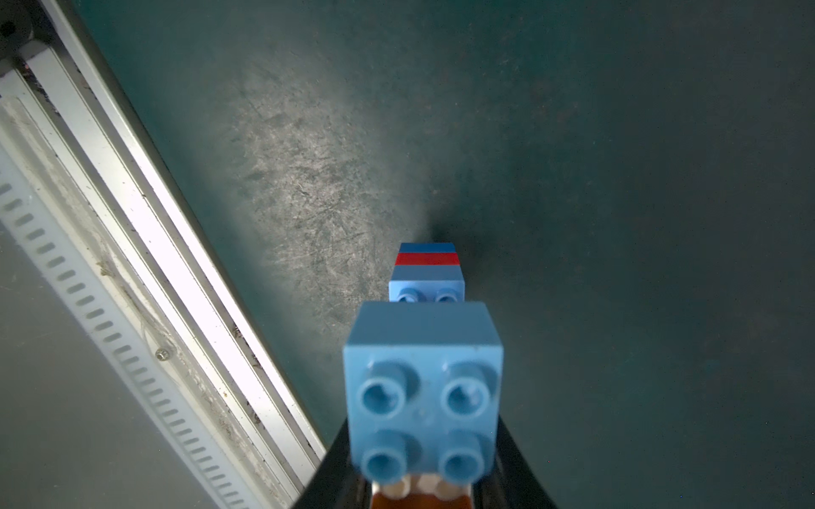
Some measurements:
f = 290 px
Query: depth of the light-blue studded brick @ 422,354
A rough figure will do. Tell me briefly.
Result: Looking through the camera, the light-blue studded brick @ 422,354 is about 0.06 metres away.
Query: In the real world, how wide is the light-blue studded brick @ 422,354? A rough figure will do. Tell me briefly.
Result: Measured across, the light-blue studded brick @ 422,354 comes to 0.03 metres.
